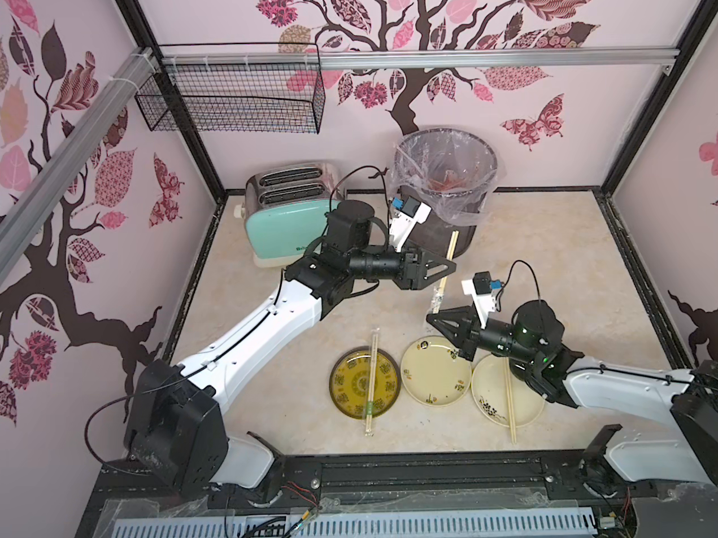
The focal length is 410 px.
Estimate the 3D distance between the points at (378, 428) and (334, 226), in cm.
46.3
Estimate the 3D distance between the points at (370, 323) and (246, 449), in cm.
42.8
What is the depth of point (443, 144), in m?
1.016
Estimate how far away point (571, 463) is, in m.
0.770
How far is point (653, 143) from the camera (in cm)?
109.4
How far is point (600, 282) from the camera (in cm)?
104.1
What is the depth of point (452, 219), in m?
0.914
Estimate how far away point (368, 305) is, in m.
0.995
